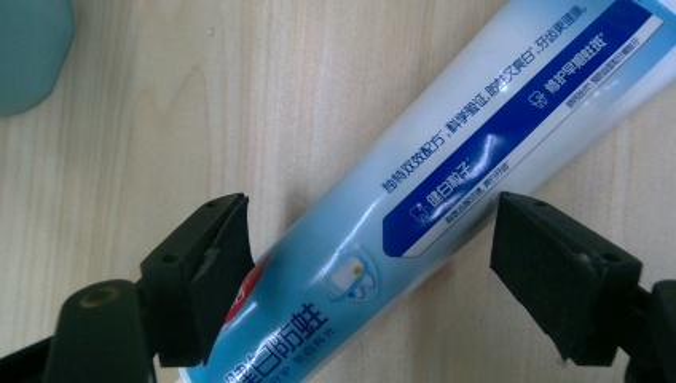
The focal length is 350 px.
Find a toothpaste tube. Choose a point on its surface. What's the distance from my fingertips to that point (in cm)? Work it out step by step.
Where the fingertips would meet: pixel (369, 211), depth: about 11.2 cm
Toothpaste tube: pixel (566, 59), depth: about 10.2 cm
Forward = object depth - fingertip depth = 10.2 - 11.2 = -1.0 cm
Right of the fingertips: about 5.8 cm
Down from the fingertips: about -4.6 cm
Distance = sqrt(forward^2 + right^2 + down^2) = sqrt((-1.0)^2 + 5.8^2 + (-4.6)^2) = 7.5 cm
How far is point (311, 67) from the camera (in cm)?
12.8
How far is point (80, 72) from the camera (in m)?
0.139
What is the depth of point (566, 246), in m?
0.066
